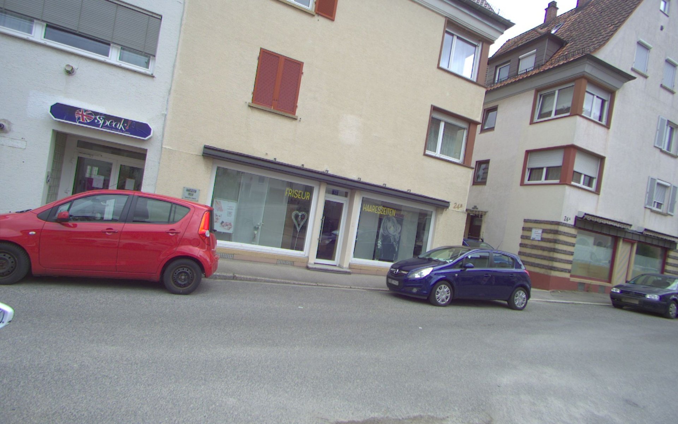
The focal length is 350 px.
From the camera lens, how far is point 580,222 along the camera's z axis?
1515 cm

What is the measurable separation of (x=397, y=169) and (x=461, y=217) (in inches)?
123

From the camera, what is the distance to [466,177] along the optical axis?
12.7m

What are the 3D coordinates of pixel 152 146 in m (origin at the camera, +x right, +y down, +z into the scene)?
(-4.70, -1.80, 8.70)

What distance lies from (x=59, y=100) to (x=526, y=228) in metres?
17.4

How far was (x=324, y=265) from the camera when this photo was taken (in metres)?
11.1

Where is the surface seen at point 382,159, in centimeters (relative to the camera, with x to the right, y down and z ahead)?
(137, -194, 1126)

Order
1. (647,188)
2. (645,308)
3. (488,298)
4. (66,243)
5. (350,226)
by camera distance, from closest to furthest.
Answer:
(66,243), (488,298), (350,226), (645,308), (647,188)

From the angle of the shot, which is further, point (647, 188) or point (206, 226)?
point (647, 188)

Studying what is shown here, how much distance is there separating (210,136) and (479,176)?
58.6 feet

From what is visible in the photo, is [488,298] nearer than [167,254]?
No

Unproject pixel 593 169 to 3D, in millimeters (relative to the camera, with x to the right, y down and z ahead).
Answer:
(11342, -2267, 15634)

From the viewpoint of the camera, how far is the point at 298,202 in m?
12.9

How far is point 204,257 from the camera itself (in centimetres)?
593

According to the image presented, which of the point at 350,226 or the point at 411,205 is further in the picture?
the point at 411,205

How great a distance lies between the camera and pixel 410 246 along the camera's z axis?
12.5 metres

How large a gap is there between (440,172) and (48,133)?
1098cm

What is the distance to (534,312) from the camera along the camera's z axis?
357 inches

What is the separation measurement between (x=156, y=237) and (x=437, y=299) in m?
5.87

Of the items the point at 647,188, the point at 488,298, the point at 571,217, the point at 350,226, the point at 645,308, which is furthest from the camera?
the point at 647,188

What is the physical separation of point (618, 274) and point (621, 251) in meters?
1.08

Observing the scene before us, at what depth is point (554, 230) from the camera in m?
15.0

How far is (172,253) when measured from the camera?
570 centimetres
